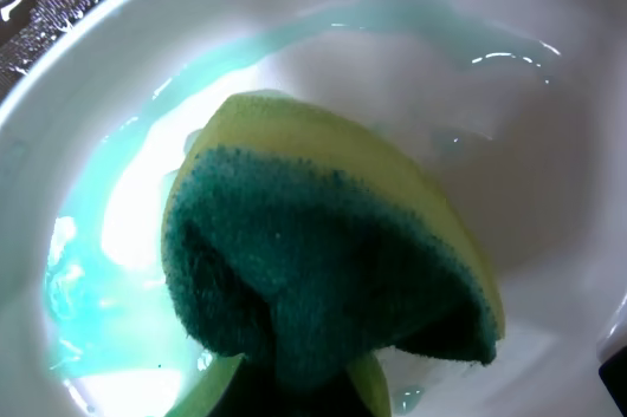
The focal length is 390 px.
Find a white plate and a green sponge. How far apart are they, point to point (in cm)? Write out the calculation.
White plate: pixel (538, 139), depth ≈ 8.7 cm
Green sponge: pixel (325, 266), depth ≈ 6.5 cm
Gap in the image plane ≈ 5.7 cm
Depth gap = 8.7 − 6.5 = 2.2 cm
Total distance = √(gap in the image plane² + depth gap²) = √(5.7² + 2.2²) = 6.1 cm
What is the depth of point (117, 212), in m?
0.078
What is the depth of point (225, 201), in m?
0.062
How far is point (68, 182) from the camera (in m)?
0.074
